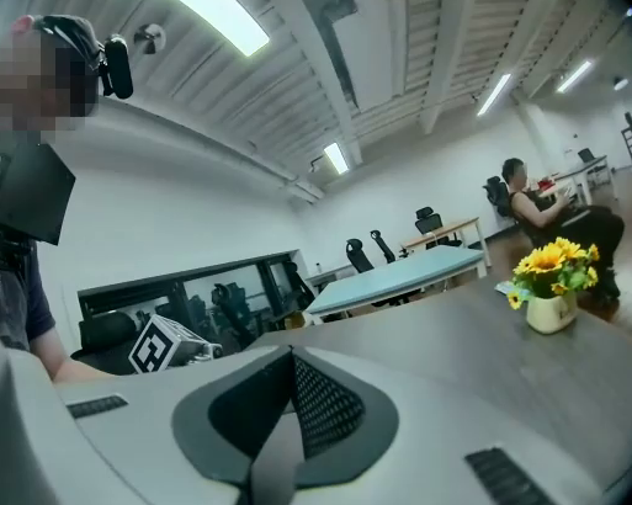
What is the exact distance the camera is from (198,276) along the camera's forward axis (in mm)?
1842

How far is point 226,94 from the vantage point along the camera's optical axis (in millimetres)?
1436

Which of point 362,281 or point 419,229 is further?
point 419,229

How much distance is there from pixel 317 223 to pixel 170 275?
3492 millimetres

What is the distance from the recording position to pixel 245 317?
235.5 centimetres

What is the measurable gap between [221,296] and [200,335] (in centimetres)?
70.0

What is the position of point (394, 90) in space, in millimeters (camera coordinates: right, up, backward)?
(1056, 2019, -1836)

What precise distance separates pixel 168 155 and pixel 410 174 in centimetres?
433.0

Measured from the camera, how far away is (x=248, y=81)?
1413mm

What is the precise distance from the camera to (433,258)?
1.324 metres

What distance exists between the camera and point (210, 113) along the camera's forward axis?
5.168ft

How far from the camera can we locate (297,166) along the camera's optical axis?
3.620 m

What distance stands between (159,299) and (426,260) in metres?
2.327

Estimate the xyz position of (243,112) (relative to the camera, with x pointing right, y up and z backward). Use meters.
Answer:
(-0.826, 1.684, -1.788)

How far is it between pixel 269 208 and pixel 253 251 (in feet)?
3.962

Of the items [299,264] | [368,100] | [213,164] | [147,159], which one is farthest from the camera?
[299,264]

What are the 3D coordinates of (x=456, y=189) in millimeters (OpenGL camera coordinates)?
(2998, 1308, -3400)

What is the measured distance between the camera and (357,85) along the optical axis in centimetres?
162.1

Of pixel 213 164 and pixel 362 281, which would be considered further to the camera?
pixel 213 164

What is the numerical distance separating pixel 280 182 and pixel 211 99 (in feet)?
5.181

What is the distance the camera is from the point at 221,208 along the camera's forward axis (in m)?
2.162

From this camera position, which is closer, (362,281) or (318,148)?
(362,281)

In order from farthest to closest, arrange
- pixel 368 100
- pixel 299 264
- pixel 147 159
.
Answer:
pixel 299 264 → pixel 368 100 → pixel 147 159
